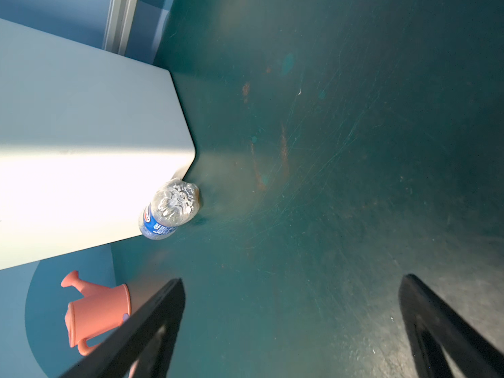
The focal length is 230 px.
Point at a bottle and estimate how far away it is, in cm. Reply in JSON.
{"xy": [173, 207], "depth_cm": 30.8}
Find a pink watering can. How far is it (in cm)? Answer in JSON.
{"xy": [97, 313], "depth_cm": 57.0}
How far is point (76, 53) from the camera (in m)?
0.321
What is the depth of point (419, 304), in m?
0.079
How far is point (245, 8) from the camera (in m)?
0.274
